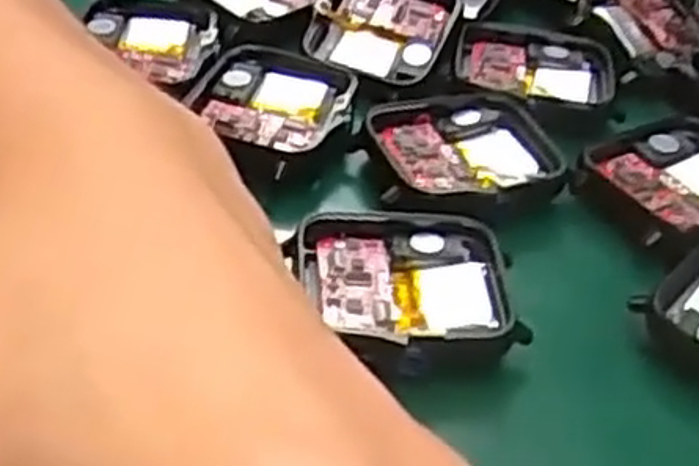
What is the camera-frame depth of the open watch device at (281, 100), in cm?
26.2
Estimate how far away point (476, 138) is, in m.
0.247
